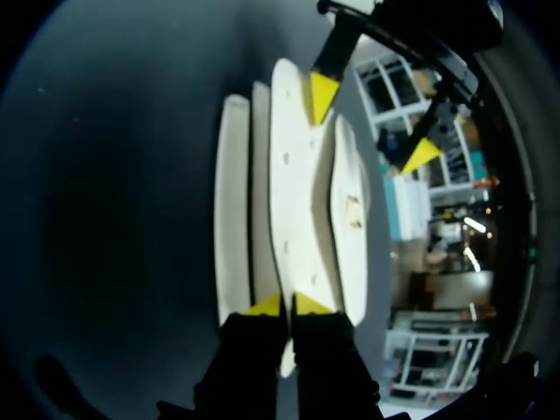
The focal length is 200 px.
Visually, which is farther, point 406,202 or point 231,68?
point 406,202

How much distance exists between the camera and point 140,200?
0.319 ft

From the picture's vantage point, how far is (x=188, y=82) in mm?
124

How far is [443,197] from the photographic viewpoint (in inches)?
79.28

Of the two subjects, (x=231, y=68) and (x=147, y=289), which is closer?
(x=147, y=289)

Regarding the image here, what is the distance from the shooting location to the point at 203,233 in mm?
124

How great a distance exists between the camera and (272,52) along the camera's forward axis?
0.667 ft

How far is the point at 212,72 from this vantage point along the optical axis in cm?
14.0

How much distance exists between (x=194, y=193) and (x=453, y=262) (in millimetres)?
5256

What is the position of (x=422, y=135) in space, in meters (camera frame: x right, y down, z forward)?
(0.112, -0.061, 0.121)

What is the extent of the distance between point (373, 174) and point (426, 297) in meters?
5.037

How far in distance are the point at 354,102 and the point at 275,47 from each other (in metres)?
0.241

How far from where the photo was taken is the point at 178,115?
11.8 cm

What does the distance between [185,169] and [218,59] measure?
0.119 meters

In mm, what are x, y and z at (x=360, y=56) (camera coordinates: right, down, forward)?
(1358, -2697, 2506)

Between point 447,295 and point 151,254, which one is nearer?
point 151,254

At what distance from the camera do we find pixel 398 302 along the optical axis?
10.135 ft

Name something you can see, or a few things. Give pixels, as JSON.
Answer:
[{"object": "bag", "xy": [295, 172]}]
